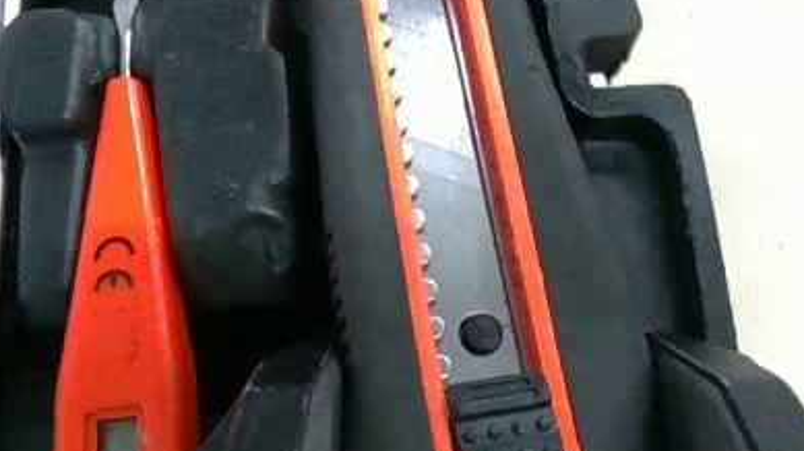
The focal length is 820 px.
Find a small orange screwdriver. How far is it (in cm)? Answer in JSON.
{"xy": [127, 389], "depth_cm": 9.8}
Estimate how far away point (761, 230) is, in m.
0.130
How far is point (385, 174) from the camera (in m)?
0.102
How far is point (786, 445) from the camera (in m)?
0.073
